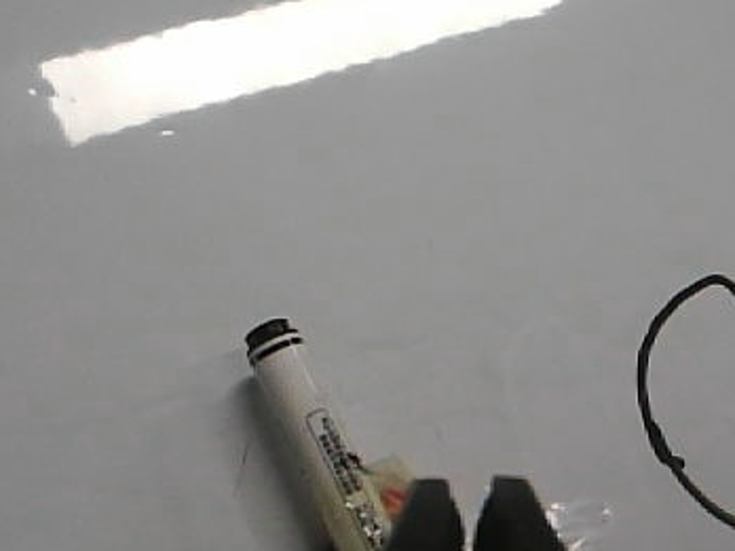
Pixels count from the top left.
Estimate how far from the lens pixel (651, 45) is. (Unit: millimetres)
366 millimetres
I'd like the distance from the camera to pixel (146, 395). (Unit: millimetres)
295 millimetres
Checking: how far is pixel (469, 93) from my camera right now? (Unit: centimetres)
34.6 centimetres
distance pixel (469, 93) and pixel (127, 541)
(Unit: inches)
6.9 inches
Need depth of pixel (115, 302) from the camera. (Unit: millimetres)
302 millimetres
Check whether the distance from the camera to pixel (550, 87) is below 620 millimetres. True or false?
True
